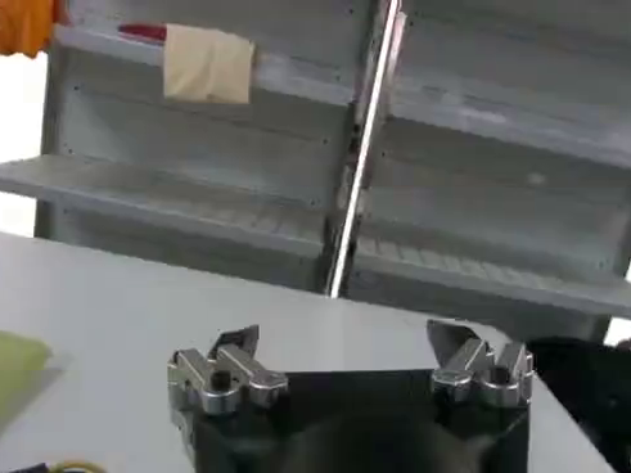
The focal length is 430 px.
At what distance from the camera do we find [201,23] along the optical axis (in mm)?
1291

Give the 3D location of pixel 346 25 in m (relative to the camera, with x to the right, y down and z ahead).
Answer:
(0.093, -0.627, 1.268)

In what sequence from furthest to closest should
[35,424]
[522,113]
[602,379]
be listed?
[522,113], [602,379], [35,424]

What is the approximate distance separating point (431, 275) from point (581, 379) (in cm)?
58.9

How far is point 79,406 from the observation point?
0.31 metres

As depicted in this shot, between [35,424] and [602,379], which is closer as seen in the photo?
[35,424]

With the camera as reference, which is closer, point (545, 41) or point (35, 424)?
point (35, 424)

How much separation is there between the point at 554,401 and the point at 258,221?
0.84 m

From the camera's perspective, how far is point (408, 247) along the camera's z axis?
3.794ft

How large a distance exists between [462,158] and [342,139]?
1.241 feet

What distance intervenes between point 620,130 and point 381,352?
1.28 meters

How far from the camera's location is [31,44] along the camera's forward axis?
947 millimetres

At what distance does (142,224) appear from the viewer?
1.42m

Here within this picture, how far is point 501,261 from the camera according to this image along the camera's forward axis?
1.20 m

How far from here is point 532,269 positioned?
118.7 centimetres

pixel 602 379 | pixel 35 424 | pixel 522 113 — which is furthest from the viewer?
pixel 522 113

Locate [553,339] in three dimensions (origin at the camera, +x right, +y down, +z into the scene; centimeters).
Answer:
(75.2, 32.6, 129.7)

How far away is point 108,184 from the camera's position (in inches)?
45.63

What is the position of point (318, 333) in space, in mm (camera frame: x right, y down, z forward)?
(3, 109, 480)

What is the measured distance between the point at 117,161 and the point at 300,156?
22.99 inches

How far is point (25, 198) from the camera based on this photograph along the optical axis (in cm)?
169.5

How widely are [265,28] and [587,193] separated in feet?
3.70

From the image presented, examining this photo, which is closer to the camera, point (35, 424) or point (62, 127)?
point (35, 424)
